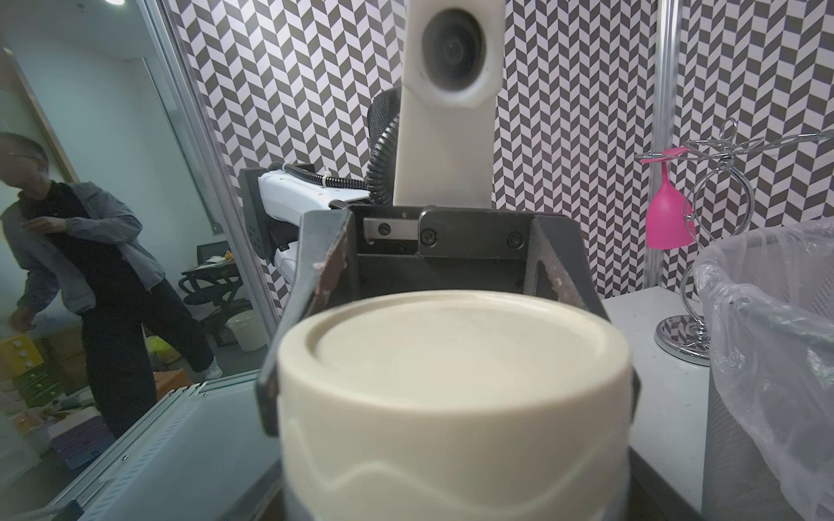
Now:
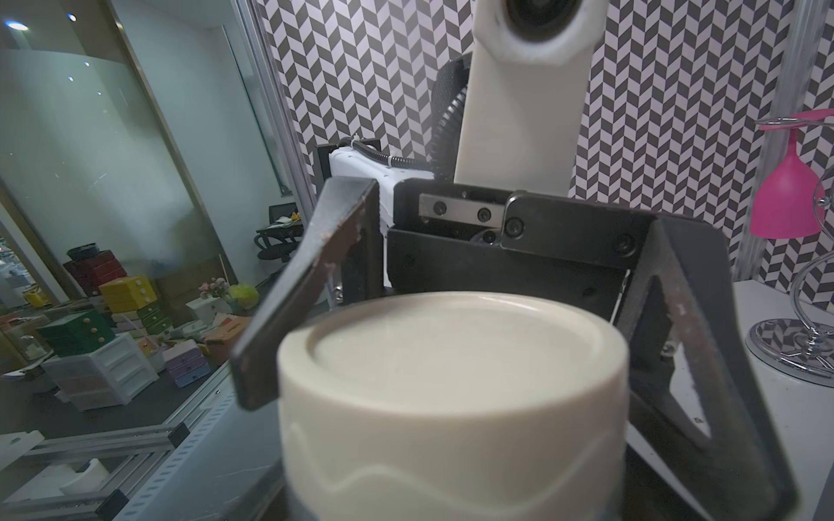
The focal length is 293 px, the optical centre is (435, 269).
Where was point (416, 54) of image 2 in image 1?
[350, 94]
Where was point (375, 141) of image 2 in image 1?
[309, 166]
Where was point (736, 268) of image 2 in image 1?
[645, 277]
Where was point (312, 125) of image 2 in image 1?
[244, 158]
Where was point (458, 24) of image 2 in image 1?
[388, 69]
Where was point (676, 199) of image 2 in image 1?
[589, 219]
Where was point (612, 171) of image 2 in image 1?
[534, 198]
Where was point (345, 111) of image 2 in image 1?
[281, 145]
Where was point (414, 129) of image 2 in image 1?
[352, 162]
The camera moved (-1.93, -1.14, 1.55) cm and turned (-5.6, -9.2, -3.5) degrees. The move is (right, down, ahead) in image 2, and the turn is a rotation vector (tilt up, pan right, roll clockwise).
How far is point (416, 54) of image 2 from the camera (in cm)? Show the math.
Match in image 1: (350, 94)
Lens distortion: small, but non-square pixels can throw off triangulation
Depth ≈ 55.2 cm
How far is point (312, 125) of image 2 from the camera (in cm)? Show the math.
Match in image 1: (244, 158)
Lens distortion: small, but non-square pixels can throw off triangulation
Depth ≈ 59.7 cm
